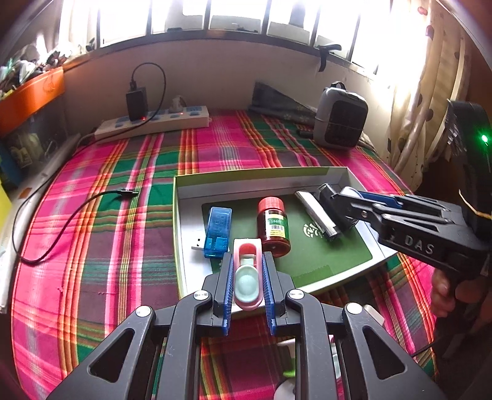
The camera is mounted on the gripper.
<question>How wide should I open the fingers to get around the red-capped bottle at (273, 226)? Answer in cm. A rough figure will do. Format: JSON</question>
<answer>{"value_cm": 3}</answer>
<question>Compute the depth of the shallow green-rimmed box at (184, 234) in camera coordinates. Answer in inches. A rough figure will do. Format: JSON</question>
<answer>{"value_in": 7}</answer>
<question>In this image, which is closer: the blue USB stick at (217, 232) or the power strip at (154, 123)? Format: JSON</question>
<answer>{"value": "blue USB stick"}</answer>
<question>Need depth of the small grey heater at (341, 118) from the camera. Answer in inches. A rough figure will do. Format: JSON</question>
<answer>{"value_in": 12}</answer>
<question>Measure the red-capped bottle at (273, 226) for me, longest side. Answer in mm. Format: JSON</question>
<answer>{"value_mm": 63}</answer>
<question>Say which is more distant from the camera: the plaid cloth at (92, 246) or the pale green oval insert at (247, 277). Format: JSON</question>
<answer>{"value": "plaid cloth"}</answer>
